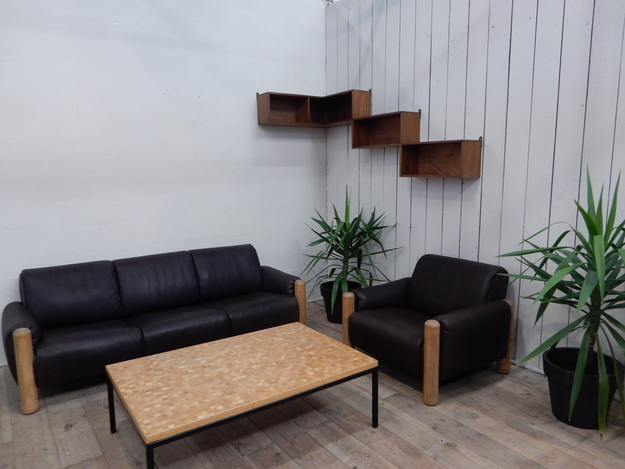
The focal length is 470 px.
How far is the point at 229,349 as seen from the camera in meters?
2.78

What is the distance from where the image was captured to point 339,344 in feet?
9.17

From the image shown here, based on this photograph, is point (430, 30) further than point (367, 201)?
No

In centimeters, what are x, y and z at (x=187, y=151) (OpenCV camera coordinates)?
(-110, -72, 408)

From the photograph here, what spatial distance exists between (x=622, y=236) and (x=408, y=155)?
1.75 metres

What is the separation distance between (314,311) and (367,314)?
1.42 m

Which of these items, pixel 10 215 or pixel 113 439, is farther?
pixel 10 215

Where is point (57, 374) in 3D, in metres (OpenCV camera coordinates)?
(-1.58, 0.86, 2.88)

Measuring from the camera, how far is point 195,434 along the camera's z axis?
211 cm

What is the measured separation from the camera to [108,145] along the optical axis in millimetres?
3721

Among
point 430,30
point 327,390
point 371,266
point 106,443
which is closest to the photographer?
point 106,443

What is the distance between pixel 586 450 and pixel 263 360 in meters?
1.71

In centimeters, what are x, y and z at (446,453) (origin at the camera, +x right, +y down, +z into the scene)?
(67, 110, 235)

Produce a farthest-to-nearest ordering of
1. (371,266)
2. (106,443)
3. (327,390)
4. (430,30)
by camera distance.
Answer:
(371,266), (430,30), (327,390), (106,443)

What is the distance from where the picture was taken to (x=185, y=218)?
4125 millimetres

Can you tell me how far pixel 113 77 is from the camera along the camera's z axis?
3684 mm

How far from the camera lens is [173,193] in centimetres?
404

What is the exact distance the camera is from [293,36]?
4566 millimetres

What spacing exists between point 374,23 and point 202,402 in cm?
354

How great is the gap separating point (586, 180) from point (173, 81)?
3219 mm

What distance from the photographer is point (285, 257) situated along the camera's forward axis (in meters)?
4.77

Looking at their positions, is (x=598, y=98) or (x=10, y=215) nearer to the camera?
(x=598, y=98)

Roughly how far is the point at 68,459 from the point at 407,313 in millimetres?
2253
